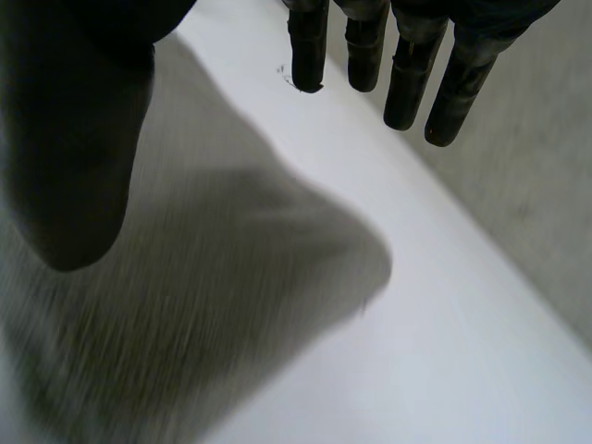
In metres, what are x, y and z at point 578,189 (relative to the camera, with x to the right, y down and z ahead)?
(0.447, -0.047, 0.564)

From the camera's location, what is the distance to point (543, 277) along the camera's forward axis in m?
0.605

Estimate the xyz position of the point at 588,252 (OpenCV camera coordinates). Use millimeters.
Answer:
(463, 53, 564)

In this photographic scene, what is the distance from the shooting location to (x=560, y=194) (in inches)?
22.79

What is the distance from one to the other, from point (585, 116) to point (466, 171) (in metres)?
0.185

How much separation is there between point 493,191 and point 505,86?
0.178 metres

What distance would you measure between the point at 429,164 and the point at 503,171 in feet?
0.420

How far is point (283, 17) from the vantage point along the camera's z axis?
0.770 meters

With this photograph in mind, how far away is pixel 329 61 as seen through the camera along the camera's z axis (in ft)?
2.574

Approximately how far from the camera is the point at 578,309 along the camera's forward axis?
580 mm

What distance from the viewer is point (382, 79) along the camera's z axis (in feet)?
2.396

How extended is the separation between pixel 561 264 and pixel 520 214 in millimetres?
100

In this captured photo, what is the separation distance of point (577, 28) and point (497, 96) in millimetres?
133

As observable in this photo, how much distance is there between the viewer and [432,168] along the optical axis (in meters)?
0.697

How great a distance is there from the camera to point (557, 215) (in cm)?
58.4

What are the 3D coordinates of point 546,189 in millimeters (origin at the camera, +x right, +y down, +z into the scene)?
(414, -49, 589)

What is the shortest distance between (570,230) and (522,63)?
282 millimetres

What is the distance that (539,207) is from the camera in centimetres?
59.7
